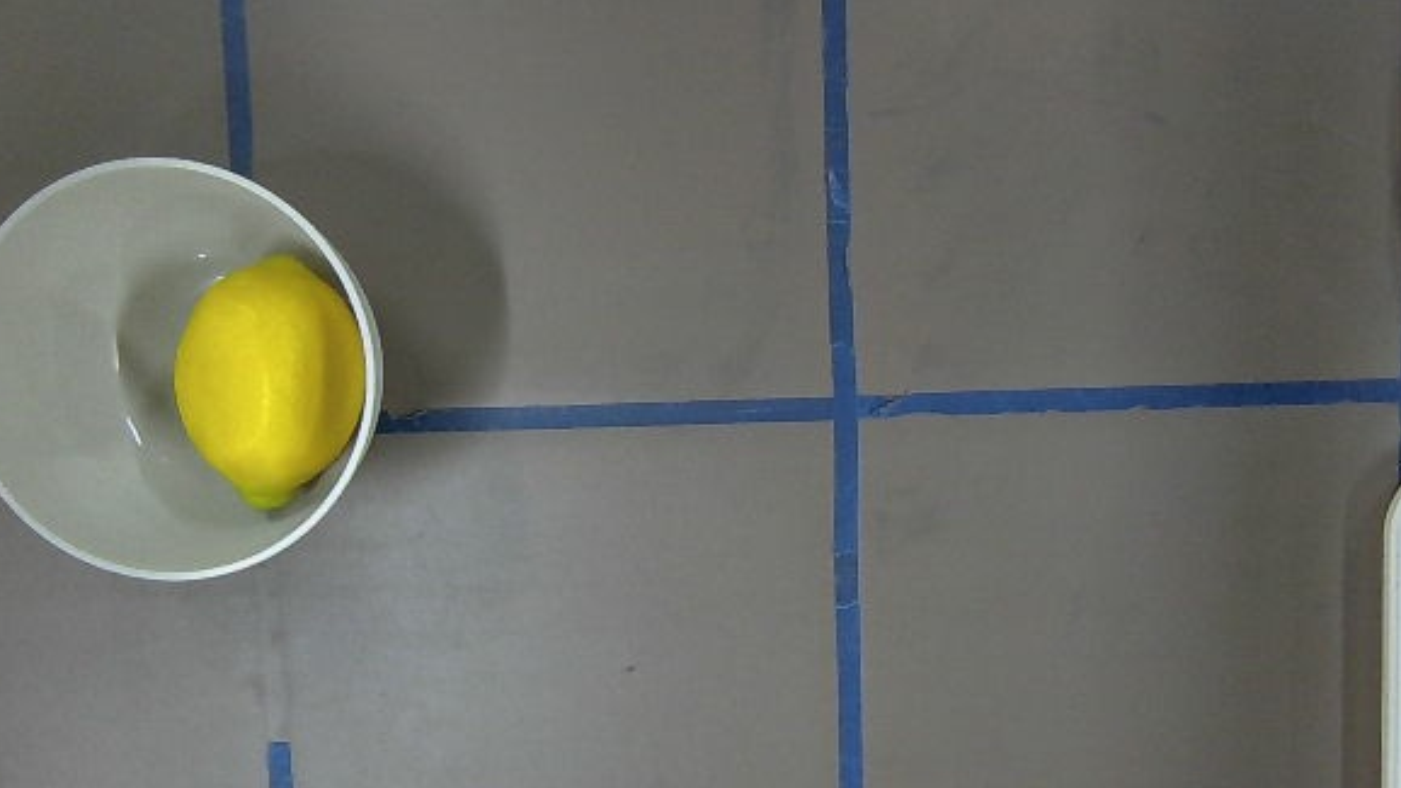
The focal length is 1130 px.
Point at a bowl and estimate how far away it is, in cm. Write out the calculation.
Location: (83, 289)
Edges: (170, 161), (170, 578)
Size in the image = 578 - 161 = 417 px
True size ≈ 14.9 cm
Distance from the camera = focal length * true size / size in the image = 1130 * 14.9 / 417 = 40.4 cm
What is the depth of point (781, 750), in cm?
48.6
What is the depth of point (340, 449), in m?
0.429
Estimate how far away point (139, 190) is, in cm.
40.9
